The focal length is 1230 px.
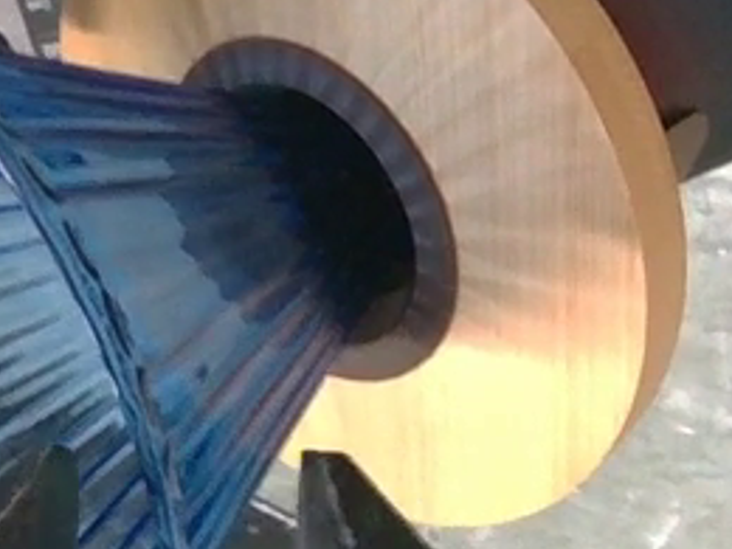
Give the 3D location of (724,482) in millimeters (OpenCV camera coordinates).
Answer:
(103, 61, 366)

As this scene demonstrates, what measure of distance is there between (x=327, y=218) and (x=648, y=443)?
0.210 meters

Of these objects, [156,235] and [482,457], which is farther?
[482,457]

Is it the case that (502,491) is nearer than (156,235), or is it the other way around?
(156,235)

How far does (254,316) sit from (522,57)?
0.050 meters

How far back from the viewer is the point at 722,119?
0.246 metres

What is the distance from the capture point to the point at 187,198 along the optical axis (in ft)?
0.557

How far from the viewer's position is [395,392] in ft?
0.671

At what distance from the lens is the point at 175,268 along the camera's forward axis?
0.528 ft

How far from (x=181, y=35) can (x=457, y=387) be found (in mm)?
72

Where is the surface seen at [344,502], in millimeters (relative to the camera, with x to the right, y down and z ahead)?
(-2, 22, 120)

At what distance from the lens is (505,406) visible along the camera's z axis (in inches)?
7.50

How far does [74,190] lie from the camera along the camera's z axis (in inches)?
6.04

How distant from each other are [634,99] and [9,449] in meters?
0.118

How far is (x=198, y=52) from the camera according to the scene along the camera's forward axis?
197mm

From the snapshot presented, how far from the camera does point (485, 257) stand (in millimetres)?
179

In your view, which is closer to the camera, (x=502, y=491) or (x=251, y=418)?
(x=251, y=418)

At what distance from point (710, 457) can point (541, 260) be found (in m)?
0.214

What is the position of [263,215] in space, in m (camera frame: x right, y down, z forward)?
(-0.016, -0.009, 0.185)

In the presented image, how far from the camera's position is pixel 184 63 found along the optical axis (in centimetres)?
20.0
